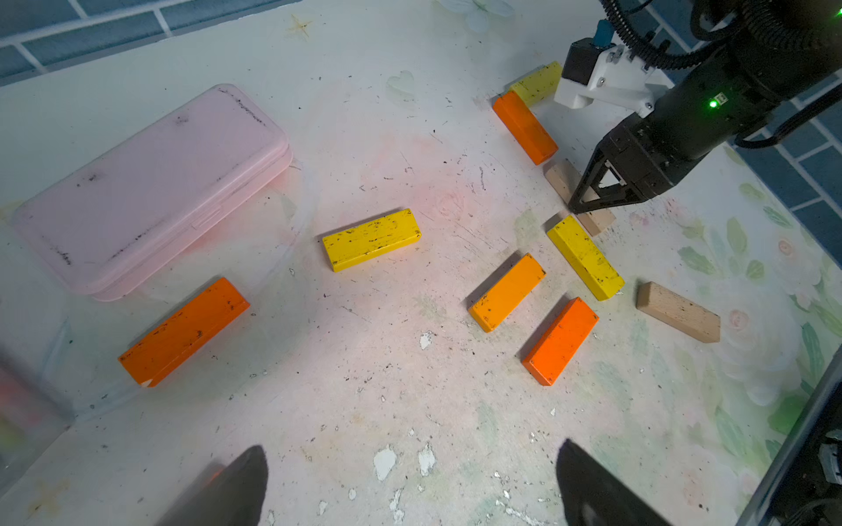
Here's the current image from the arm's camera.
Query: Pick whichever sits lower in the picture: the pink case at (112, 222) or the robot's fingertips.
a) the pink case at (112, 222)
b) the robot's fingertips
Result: b) the robot's fingertips
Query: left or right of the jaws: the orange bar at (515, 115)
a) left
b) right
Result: b) right
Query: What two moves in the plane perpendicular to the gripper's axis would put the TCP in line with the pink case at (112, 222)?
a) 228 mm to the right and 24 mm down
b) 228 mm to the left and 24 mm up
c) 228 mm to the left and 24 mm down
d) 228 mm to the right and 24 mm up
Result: b) 228 mm to the left and 24 mm up
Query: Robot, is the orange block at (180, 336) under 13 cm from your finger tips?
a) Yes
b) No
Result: b) No
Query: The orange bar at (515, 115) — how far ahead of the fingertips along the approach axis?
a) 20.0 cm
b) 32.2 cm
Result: b) 32.2 cm
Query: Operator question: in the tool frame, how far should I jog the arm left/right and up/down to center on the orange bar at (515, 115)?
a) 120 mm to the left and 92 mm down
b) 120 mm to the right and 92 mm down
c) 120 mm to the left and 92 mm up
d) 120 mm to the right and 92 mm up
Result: d) 120 mm to the right and 92 mm up
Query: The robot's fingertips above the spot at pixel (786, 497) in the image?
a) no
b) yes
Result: b) yes
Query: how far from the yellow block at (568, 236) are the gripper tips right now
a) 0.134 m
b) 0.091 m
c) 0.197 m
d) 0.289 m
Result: d) 0.289 m
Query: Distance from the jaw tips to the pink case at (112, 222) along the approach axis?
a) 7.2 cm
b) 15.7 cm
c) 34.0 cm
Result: b) 15.7 cm
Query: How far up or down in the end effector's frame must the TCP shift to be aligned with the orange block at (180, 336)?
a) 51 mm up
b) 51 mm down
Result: b) 51 mm down
